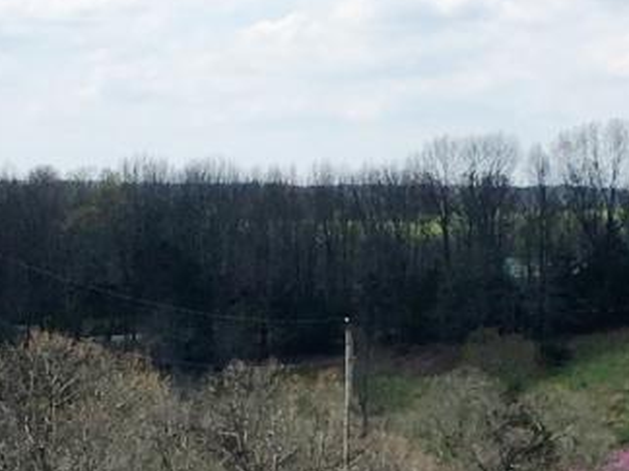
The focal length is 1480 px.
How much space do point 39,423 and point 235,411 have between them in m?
8.00

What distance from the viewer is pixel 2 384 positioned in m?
61.4

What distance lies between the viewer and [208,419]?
57001mm

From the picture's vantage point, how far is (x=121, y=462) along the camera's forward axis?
55.0 meters

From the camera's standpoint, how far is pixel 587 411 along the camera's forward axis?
72.3 meters

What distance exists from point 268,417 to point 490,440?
15.2 meters

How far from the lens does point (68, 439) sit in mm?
55633

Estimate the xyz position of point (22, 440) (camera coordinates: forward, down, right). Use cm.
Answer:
(5537, 769, -1090)

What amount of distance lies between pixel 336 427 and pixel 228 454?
9.75 meters

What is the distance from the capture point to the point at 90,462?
176 ft

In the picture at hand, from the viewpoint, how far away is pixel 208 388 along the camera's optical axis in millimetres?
69385

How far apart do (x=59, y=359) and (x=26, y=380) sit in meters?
2.94

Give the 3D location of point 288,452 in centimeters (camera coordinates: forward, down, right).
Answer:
(5274, 775, -93)

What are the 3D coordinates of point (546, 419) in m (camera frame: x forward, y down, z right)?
(69.22, 8.64, 10.85)

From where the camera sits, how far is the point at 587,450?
69.0 m

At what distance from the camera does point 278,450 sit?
170ft
